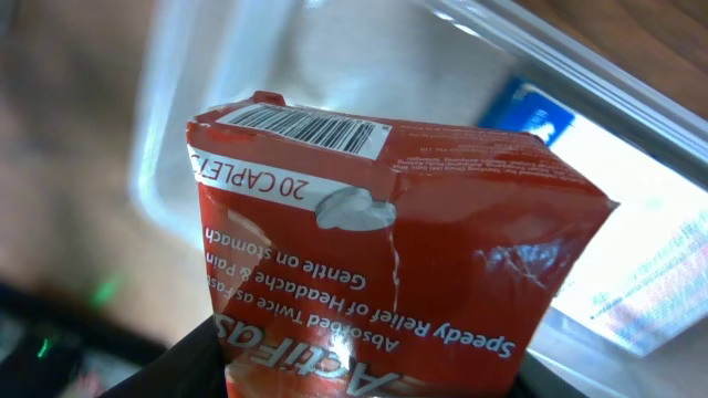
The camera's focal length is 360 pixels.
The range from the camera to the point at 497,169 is 2.4 in.
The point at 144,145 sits 9.8 in from the camera.
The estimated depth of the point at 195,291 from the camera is 12.4 in.
